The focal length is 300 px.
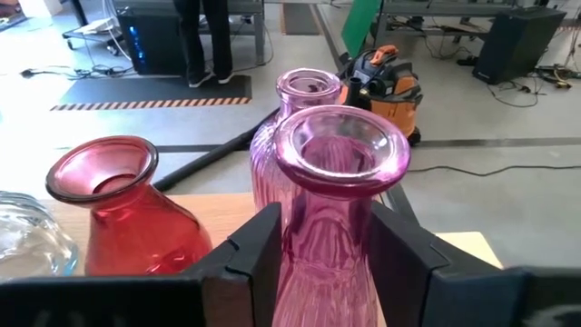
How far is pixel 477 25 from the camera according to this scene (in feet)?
10.94

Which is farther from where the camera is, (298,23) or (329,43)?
(298,23)

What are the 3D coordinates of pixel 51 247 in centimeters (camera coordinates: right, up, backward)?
(-14.9, -5.1, -17.6)

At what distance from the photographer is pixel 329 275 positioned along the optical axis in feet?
0.34

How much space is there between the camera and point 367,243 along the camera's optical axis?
0.323 ft

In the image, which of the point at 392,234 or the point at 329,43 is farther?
the point at 329,43

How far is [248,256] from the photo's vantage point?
0.07 m

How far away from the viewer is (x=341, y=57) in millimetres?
3055

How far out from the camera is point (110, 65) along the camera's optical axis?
2.70 m

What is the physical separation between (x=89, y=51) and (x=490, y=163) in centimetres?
368.1

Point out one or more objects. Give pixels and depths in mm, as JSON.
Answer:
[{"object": "red vase", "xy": [119, 213], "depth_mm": 132}]

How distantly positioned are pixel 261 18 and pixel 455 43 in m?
2.34

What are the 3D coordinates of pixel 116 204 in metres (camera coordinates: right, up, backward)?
(-0.076, -0.018, -0.124)

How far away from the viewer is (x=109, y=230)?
13.6 cm

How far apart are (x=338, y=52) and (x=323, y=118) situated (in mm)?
3351

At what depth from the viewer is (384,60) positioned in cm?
154.4

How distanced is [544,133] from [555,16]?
119.6 cm

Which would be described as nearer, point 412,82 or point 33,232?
point 33,232
